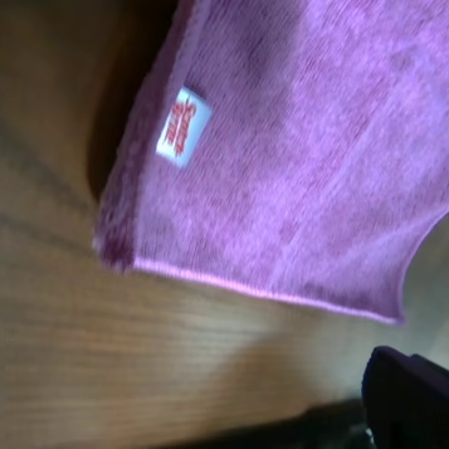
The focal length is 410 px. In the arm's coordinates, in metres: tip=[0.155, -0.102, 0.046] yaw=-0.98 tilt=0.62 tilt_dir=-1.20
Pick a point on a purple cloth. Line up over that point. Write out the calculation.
Purple cloth: at (374, 94)
Where the gripper would land: (64, 240)
Offset right in the image: about 0.152 m
Offset up in the image: about 0.028 m
Image right, in the arm's axes = (cos(yaw), sin(yaw)) = (cos(-0.98), sin(-0.98)) = (0.557, -0.830)
Image up, in the arm's axes = (-sin(yaw), cos(yaw)) = (0.830, 0.557)
Move = offset right * image right + offset up * image up = 0.152 * (0.557, -0.830) + 0.028 * (0.830, 0.557) = (0.108, -0.111) m
Goal = tip + move = (0.155, -0.102) + (0.108, -0.111) = (0.263, -0.213) m
Distance to move = sqrt(0.108^2 + (-0.111)^2) = 0.155 m
Lined up to begin with (within 0.02 m)? 0.155 >= 0.02, so no
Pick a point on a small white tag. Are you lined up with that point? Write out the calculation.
Small white tag: at (189, 115)
Where the gripper would land: (64, 240)
Offset right in the image: about 0.041 m
Offset up in the image: about 0.038 m
Image right, in the arm's axes = (cos(yaw), sin(yaw)) = (cos(-0.98), sin(-0.98)) = (0.557, -0.830)
Image up, in the arm's axes = (-sin(yaw), cos(yaw)) = (0.830, 0.557)
Move = offset right * image right + offset up * image up = 0.041 * (0.557, -0.830) + 0.038 * (0.830, 0.557) = (0.054, -0.013) m
Goal = tip + move = (0.155, -0.102) + (0.054, -0.013) = (0.209, -0.115) m
Distance to move = sqrt(0.054^2 + (-0.013)^2) = 0.056 m
Lined up (within 0.02 m)? 0.056 >= 0.02, so no
